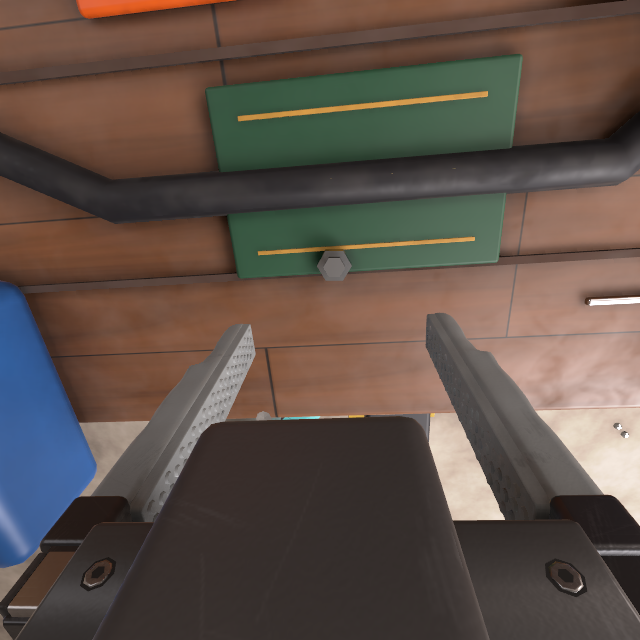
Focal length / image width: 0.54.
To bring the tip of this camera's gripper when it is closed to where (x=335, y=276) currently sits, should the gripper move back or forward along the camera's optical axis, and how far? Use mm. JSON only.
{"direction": "forward", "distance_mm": 95}

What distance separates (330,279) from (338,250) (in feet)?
0.074

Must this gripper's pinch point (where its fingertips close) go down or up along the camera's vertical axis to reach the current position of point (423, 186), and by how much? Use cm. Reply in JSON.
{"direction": "up", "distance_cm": 9.6}

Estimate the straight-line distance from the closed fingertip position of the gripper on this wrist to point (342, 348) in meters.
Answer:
0.143

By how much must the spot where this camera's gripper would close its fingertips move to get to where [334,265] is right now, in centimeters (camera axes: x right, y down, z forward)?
(0.2, -4.7, 9.2)

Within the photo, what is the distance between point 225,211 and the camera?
10.04 inches

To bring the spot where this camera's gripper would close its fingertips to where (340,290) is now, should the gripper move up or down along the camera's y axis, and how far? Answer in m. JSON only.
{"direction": "up", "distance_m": 0.031}

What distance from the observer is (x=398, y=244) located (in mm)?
262

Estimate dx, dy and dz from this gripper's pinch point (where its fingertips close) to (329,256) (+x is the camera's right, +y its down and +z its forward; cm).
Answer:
(-0.1, -5.4, 9.4)

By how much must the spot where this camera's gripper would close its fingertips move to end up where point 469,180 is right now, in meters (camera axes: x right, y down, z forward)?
(0.089, -0.098, 0.065)

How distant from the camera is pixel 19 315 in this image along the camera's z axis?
0.948 feet

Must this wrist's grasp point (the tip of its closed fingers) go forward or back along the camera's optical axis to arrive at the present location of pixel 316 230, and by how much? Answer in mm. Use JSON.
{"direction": "forward", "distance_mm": 95}

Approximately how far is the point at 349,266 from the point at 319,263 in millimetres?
22

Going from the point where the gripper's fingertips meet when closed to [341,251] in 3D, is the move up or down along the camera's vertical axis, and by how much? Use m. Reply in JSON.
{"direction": "up", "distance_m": 0.057}

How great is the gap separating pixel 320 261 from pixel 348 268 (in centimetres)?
2.1

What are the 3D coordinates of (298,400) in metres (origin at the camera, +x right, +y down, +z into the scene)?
(-0.020, 0.075, 0.334)

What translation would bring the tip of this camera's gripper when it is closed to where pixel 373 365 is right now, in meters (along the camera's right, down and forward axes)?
(0.039, 0.033, 0.147)

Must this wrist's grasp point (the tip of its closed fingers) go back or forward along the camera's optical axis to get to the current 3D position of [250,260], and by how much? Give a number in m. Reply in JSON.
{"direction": "forward", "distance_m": 0.107}

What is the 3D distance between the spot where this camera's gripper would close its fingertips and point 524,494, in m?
0.104

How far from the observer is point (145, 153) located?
10.08 inches
